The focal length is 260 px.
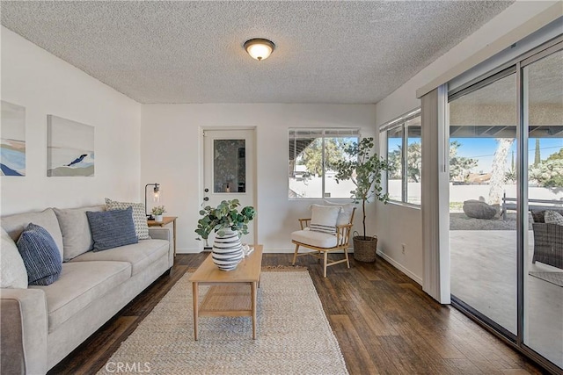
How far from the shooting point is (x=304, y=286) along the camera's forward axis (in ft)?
9.80

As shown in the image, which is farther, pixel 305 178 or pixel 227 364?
pixel 305 178

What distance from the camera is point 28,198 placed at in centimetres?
238

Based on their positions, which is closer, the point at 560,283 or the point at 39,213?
the point at 560,283

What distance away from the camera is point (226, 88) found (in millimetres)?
3623

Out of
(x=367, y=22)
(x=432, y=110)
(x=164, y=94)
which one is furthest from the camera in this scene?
(x=164, y=94)

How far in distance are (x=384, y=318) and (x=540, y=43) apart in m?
2.33

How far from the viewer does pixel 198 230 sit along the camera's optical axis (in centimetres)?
219

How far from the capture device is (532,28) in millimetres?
1628

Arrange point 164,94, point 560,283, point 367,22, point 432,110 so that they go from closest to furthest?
point 560,283, point 367,22, point 432,110, point 164,94

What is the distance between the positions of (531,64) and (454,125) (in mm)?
826

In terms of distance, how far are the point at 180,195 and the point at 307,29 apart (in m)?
3.27

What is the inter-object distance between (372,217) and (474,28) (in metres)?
2.92

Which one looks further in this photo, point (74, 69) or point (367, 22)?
point (74, 69)

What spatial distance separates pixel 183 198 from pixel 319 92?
2.78m

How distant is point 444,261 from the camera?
8.53 feet

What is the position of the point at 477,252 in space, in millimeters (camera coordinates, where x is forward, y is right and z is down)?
(2422, 1828, 608)

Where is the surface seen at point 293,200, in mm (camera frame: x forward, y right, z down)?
(4438, 203, 226)

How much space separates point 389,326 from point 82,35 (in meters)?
3.66

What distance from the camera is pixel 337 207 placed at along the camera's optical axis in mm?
3844

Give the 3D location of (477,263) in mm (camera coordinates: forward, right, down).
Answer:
(2436, 1839, 719)

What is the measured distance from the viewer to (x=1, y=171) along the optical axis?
83.9 inches

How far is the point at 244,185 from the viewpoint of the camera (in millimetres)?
4605
